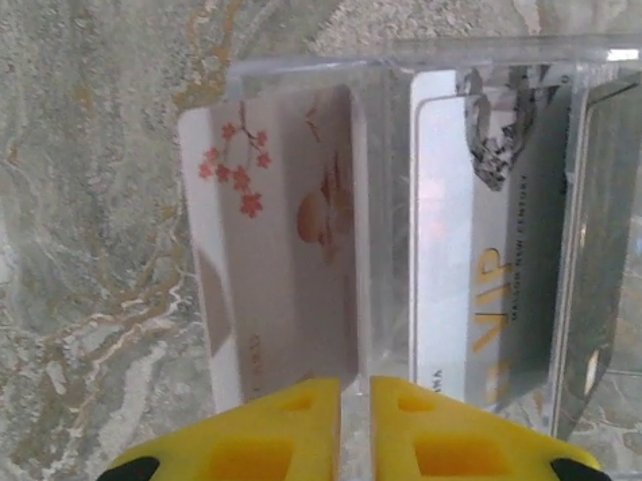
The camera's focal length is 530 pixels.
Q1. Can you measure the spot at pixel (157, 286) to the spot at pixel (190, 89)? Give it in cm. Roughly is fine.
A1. 8 cm

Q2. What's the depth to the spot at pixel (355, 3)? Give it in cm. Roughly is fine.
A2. 15 cm

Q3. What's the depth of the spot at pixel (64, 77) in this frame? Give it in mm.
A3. 180 mm

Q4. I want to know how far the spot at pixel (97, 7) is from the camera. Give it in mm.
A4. 167 mm

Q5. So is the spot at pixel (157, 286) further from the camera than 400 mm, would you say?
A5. No

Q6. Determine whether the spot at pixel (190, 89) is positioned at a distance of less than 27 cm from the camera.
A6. Yes

